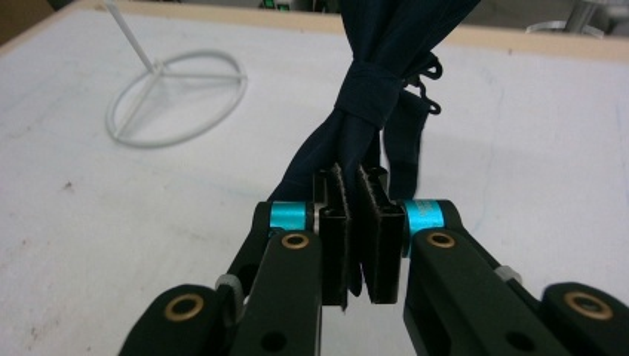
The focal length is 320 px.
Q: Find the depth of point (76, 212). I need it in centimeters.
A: Its depth is about 24.0 centimeters.
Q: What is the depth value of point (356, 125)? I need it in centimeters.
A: The camera is 8.6 centimeters from point (356, 125).
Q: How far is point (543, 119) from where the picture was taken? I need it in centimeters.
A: It's 22.8 centimeters away.
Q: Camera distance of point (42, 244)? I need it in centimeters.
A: About 22.7 centimeters.
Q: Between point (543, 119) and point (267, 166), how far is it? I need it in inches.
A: Around 7.9 inches.
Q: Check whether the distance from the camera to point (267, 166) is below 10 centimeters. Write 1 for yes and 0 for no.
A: 0
